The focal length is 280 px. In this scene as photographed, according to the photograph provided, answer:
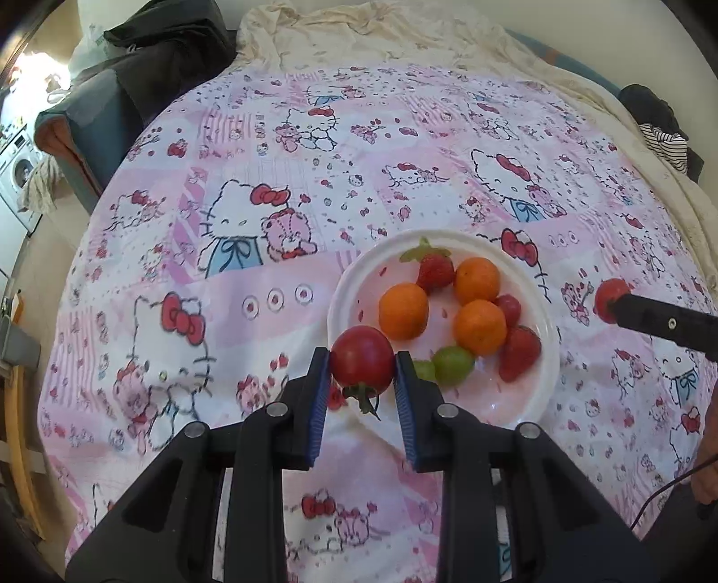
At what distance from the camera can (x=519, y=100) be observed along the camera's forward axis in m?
0.501

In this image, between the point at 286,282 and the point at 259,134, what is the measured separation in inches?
9.70

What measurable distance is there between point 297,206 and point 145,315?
173 mm

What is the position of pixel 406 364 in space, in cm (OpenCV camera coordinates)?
(1.8, 3.1, 10.6)

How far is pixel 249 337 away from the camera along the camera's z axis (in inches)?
7.84

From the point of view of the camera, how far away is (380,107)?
386 mm

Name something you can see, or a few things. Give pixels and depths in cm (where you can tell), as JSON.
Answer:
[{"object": "round red tomato", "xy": [362, 366], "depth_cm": 10.6}, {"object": "white plate", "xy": [343, 287], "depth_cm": 20.9}, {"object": "cream blanket", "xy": [404, 40]}]

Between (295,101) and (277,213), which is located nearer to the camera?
(277,213)

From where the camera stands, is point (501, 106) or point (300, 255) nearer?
point (300, 255)

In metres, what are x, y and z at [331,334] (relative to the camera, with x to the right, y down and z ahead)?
(-0.020, 0.032, 0.189)

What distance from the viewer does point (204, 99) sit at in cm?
31.5

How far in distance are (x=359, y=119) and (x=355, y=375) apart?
1.275 ft

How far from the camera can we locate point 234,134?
0.312 metres

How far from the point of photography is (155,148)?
0.801 feet

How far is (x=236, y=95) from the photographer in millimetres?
378

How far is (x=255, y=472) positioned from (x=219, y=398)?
0.157 m

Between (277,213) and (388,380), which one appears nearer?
(388,380)

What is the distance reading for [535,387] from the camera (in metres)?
0.185
